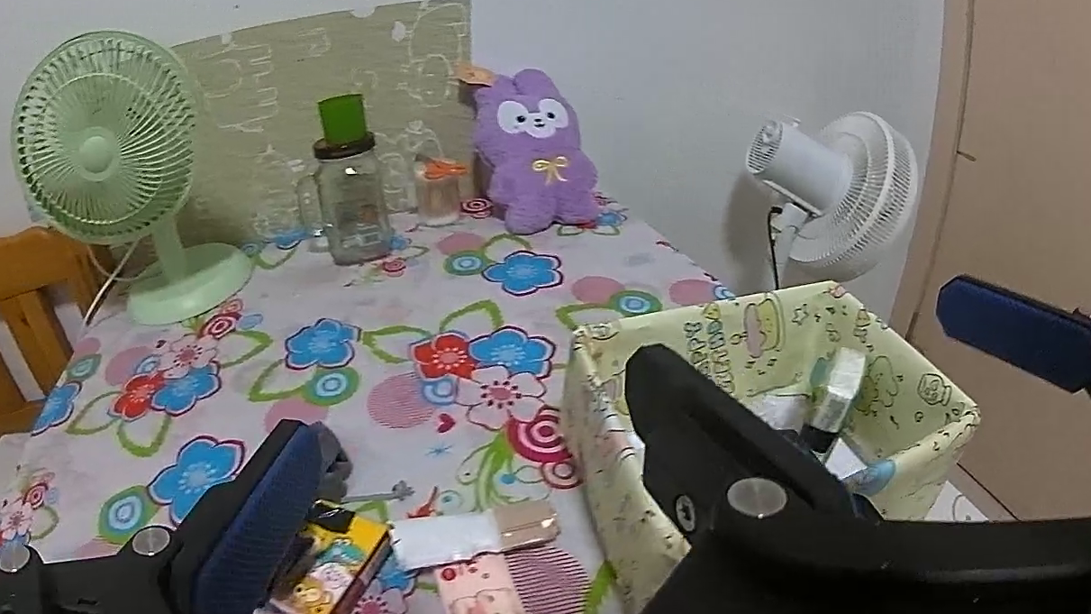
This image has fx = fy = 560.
Input: which way does the purple plush bunny need to move to get to the green fan? left or right?
1. right
2. left
Output: 2
Input: With the purple plush bunny as the destination, does the green fan travel closer to the camera or farther from the camera?
1. closer
2. farther
Output: 2
Input: Looking at the gripper camera image, is the purple plush bunny narrower than 6 cm?
1. No
2. Yes
Output: 1
